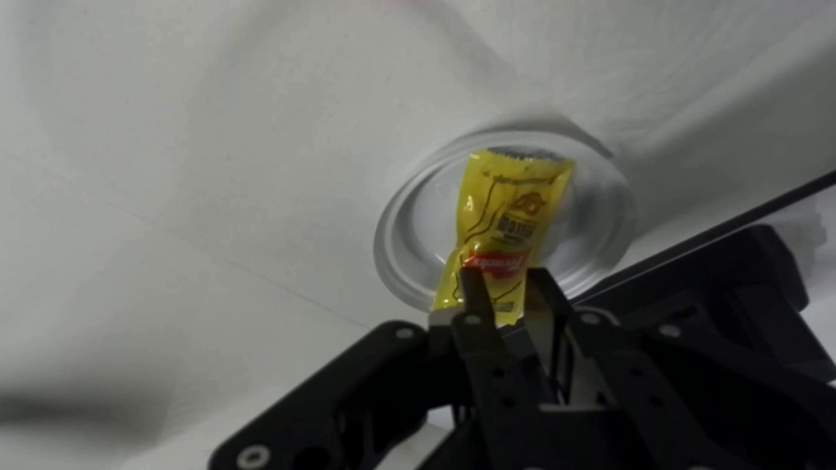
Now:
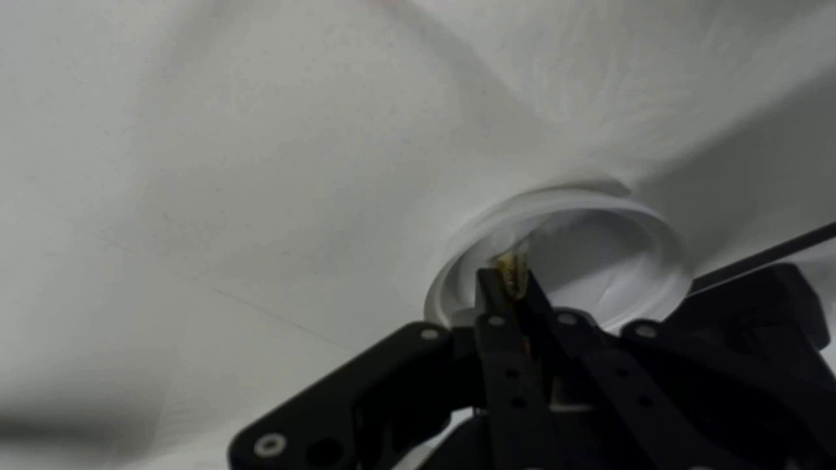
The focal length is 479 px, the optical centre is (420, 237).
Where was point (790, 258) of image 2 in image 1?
[766, 219]
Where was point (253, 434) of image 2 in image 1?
on the gripper
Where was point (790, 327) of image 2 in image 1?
[770, 286]
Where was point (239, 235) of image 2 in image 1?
[246, 200]
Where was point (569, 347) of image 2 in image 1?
on the gripper
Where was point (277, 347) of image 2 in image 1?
[283, 319]
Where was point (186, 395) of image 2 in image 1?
[195, 371]
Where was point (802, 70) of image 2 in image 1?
[760, 28]
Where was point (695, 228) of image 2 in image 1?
[675, 191]
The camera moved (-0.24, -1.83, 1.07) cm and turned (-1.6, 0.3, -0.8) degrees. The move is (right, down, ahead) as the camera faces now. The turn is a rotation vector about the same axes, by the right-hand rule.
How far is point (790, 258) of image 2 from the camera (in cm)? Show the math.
Same point in image 1: (766, 219)
Lens distortion: small
Without the rotation = (766, 219) rotated by (1.6, -0.3, 0.8) degrees = (763, 210)
Shift in y = 210 - 258 = -48 px
Pixels from centre = 210 - 237 = -27 px
Depth = (focal length * move down - pixels from centre * move ahead) / shift = (479 * (-1.83) - (-27) * 1.07) / (-48) = (-876.57 - (-28.89)) / (-48) = -847.68 / (-48) = 17.7 cm
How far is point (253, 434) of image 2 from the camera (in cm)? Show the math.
Same point in image 1: it moves with the camera, so can't triangulate
Estimated depth ≈ 8.8 cm
